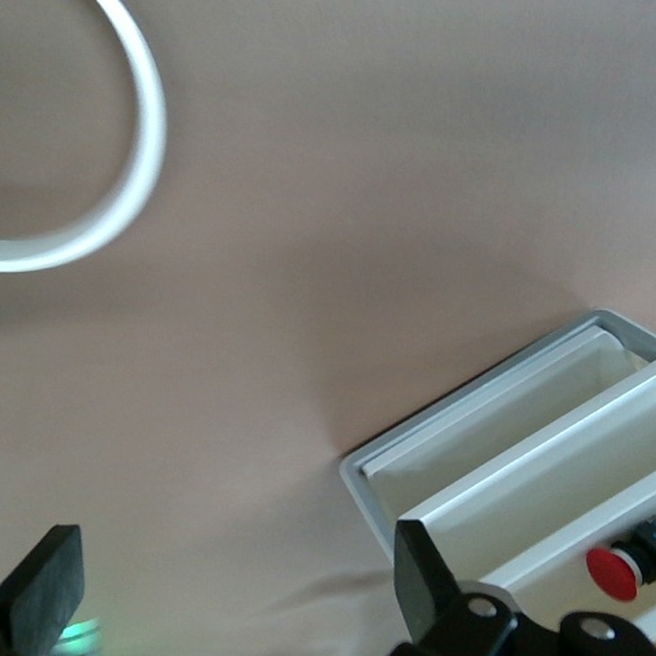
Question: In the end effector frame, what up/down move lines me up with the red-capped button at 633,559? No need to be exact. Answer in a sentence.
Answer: I'd say 11 cm down.

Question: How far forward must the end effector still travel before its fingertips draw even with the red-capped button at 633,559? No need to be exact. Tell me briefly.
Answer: 18 cm.

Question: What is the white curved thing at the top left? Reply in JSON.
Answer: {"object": "part of a white ring or round rim"}

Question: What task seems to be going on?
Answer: The gripper seems to be picking or placing parts at a divided bin, though it isn't clear which.

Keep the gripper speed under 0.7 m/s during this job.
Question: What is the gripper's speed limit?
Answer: The gripper's speed must stay under 0.7 m/s.

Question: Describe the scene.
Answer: A gripper's dark jaws reach in from the bottom of the view over a plain beige-grey surface. At the right is a grey-rimmed bin with pale dividers, holding a red-capped black part that looks like a push button. A white curved rim shows at the top left, and something green glows at the bottom left.

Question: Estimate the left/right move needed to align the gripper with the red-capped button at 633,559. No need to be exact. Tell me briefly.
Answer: 25 cm to the right, roughly.

